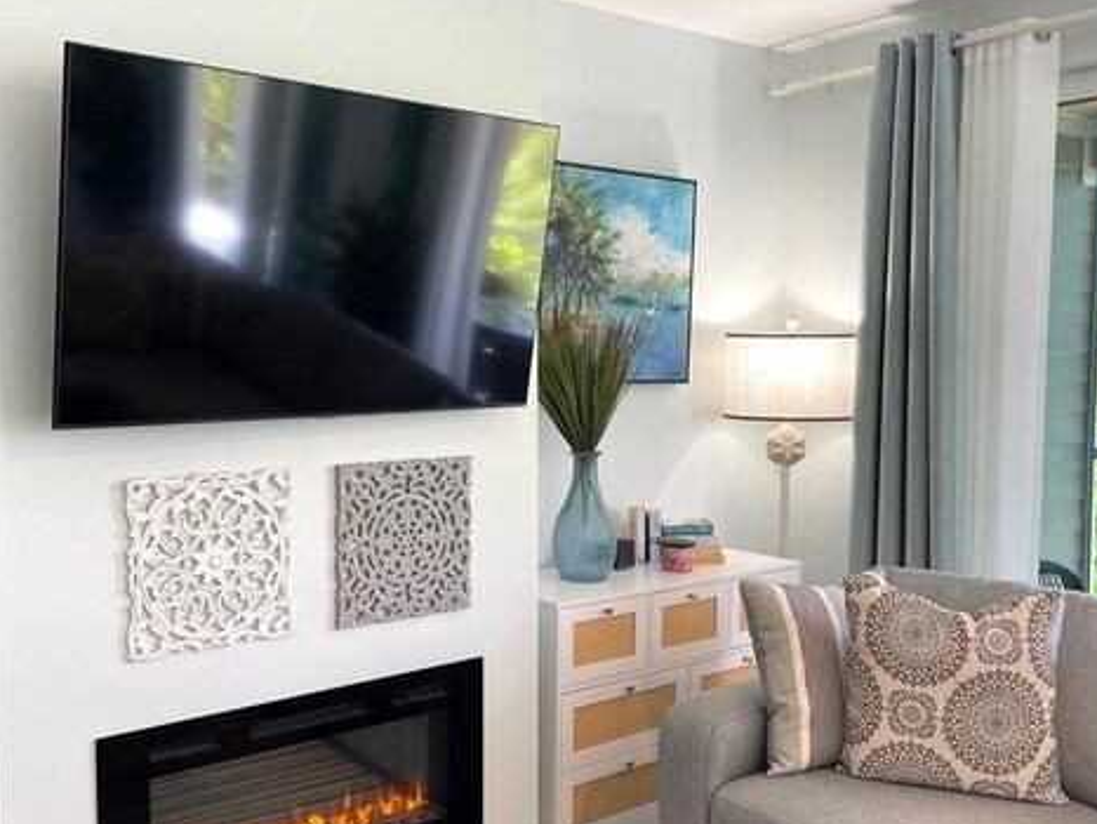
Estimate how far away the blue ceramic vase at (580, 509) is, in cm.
323.4
